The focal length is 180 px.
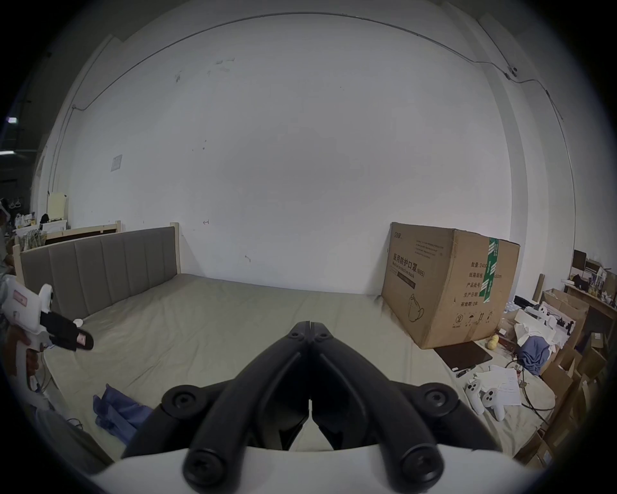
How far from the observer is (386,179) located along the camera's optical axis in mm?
1065

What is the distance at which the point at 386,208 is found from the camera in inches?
43.23

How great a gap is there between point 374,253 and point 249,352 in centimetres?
93.6

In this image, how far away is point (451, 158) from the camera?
986mm

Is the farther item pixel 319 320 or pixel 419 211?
pixel 419 211

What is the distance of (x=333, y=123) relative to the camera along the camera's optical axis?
3.362 feet

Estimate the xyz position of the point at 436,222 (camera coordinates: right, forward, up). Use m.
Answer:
(0.903, 1.076, 0.178)

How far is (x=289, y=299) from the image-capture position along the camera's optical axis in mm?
1007

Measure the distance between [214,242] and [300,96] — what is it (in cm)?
120.4

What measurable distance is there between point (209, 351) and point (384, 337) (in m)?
0.692

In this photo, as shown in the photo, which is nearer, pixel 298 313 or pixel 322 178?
pixel 298 313

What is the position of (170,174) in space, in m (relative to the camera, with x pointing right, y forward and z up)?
(-1.093, 1.111, 0.576)

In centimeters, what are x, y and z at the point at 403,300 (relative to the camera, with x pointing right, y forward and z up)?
(49.8, 85.2, -28.1)

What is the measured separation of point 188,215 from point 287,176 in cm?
78.9

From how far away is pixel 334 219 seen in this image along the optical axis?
1.126 m

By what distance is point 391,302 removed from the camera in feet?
3.262

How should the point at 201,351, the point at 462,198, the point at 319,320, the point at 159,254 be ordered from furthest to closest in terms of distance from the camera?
1. the point at 462,198
2. the point at 159,254
3. the point at 319,320
4. the point at 201,351

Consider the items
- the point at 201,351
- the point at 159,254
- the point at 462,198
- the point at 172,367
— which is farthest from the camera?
the point at 462,198

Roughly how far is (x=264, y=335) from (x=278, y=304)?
29.0 centimetres

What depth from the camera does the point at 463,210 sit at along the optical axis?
104.0cm

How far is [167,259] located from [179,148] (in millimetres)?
866

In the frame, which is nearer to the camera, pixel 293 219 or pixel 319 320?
pixel 319 320

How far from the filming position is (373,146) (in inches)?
40.72
